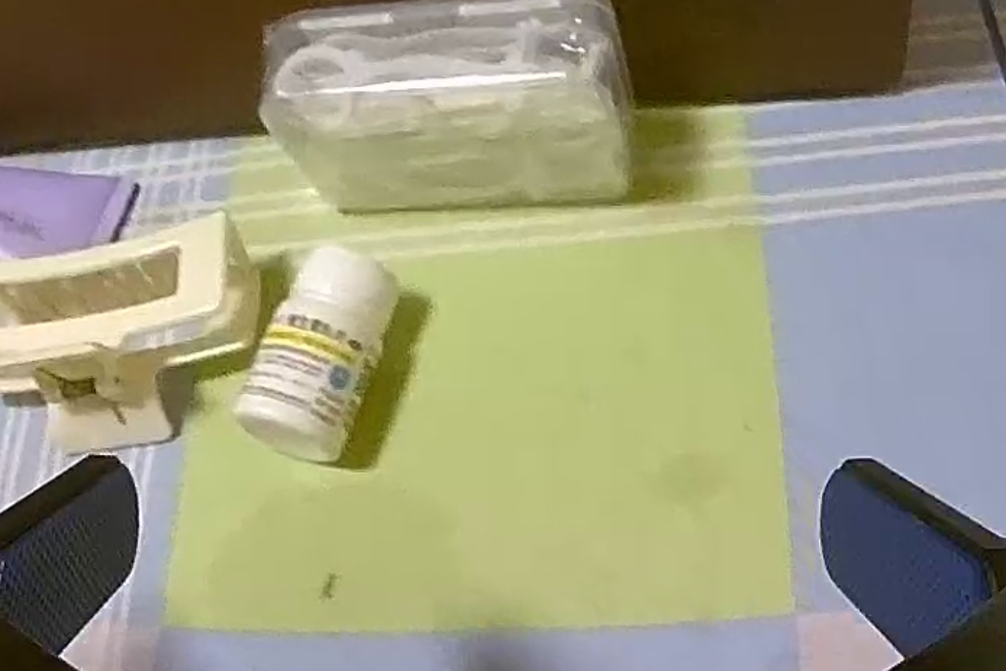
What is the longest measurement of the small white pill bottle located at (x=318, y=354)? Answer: 2.0 inches
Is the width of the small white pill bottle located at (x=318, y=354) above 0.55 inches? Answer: yes
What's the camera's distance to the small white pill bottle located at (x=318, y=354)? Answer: 9.8 inches
